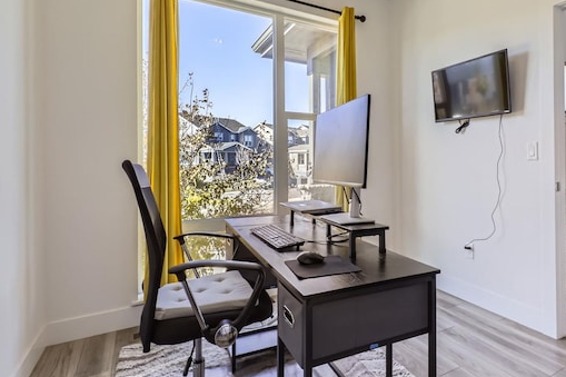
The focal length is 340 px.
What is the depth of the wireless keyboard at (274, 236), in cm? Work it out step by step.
Edge pixels: (254, 227), (297, 248)
True size ≈ 23.3 cm
Size in the image = √((297 − 254)² + (248 − 227)²) = 48 px
Depth = focal length × true size ÷ size in the image = 340 × 23.3 ÷ 48 = 165.0 cm
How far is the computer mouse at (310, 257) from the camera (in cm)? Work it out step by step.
Edge pixels: (296, 257), (324, 259)
True size ≈ 11.0 cm
Size in the image = √((324 − 296)² + (259 − 257)²) = 28 px
Depth = focal length × true size ÷ size in the image = 340 × 11.0 ÷ 28 = 133.6 cm
